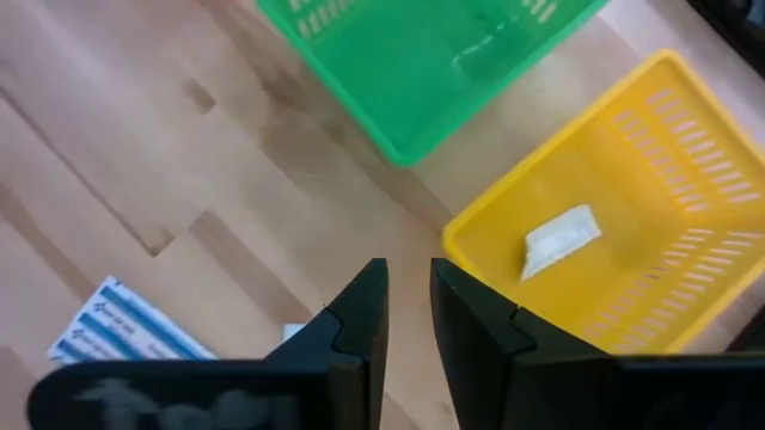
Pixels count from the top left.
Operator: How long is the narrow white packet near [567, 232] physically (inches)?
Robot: 1.9 in
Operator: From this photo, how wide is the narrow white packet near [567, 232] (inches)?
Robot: 0.9 in
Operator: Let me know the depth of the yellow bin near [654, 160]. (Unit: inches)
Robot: 9.1 in
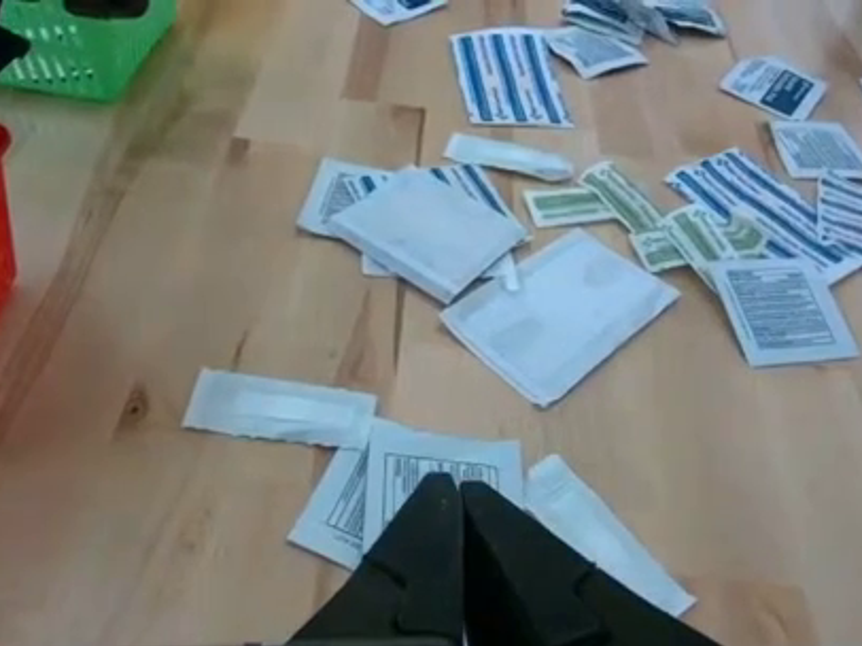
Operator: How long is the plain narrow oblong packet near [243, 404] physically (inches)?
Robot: 2.3 in
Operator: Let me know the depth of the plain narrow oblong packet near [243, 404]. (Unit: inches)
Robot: 9.0 in
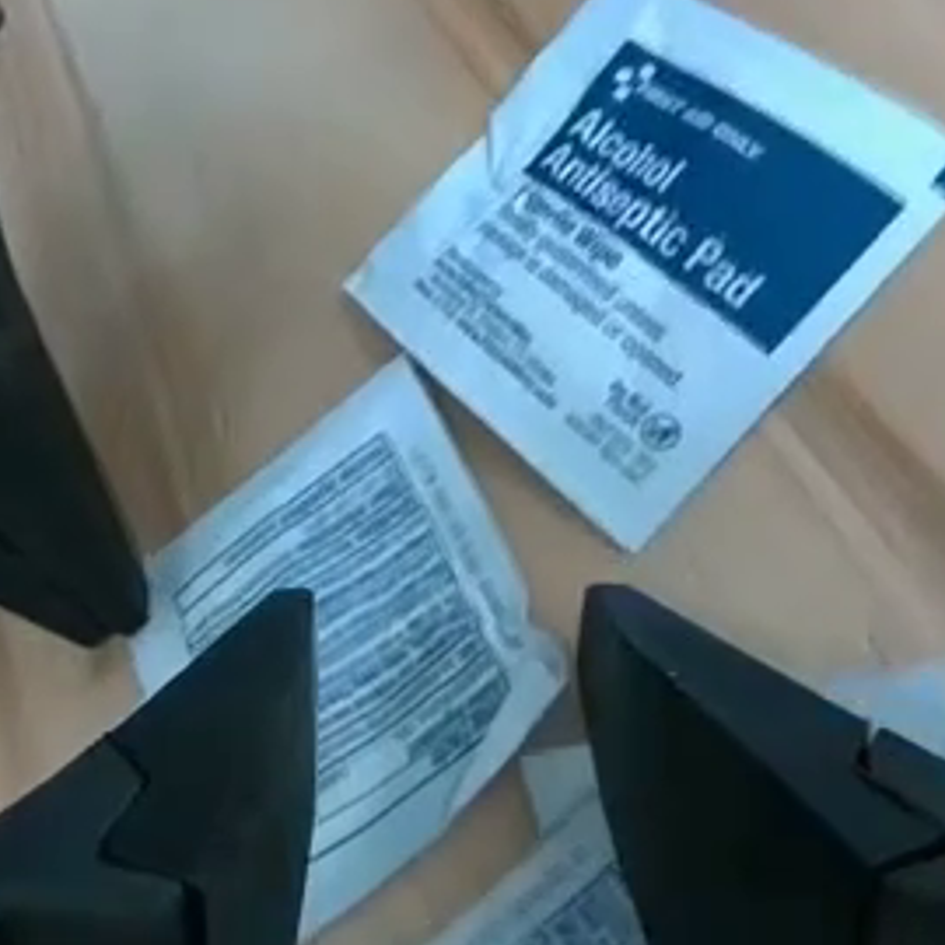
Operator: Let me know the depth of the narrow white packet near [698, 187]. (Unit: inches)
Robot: 4.6 in
